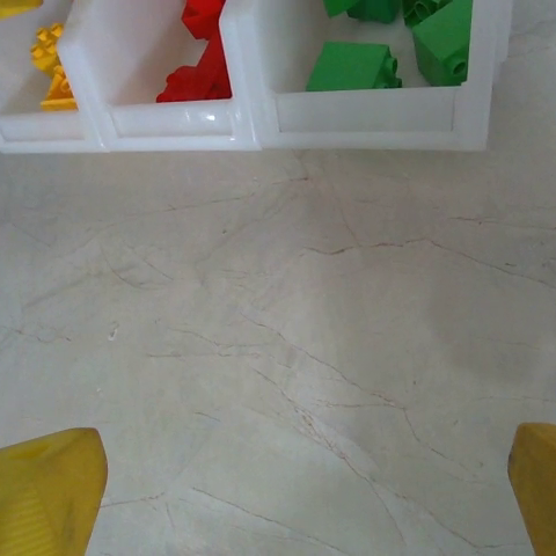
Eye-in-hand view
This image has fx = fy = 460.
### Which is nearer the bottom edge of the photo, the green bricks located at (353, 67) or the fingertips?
the fingertips

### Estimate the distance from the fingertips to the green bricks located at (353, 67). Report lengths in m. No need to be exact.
0.21

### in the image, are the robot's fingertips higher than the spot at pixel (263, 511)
yes

